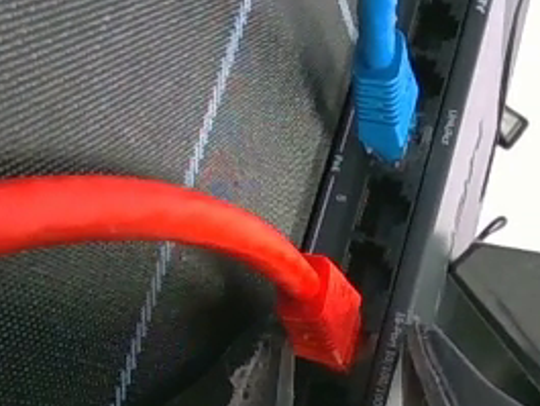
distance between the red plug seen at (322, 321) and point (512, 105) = 64.2 cm
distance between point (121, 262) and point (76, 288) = 0.9 cm
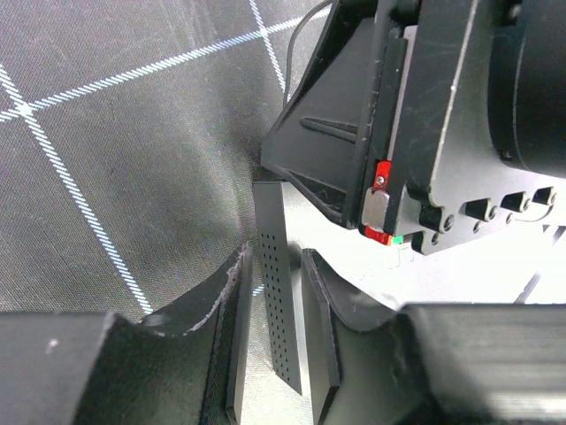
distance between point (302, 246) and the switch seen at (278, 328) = 4.4 cm
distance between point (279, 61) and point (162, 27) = 5.5 cm
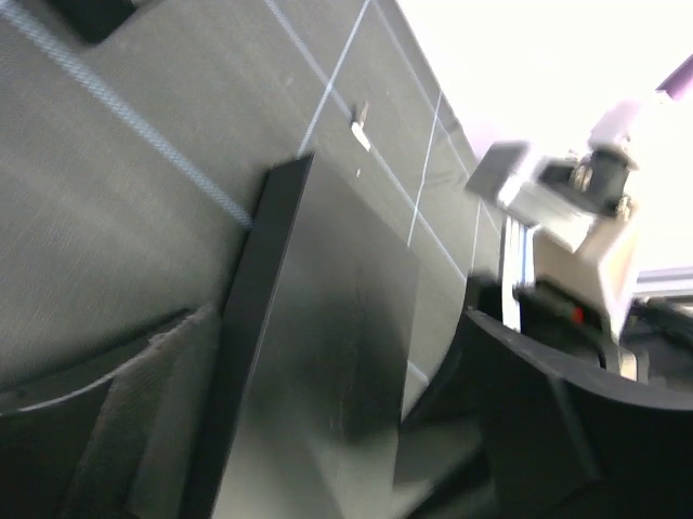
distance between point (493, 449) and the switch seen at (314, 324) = 7.5 cm
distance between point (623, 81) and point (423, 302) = 30.8 cm
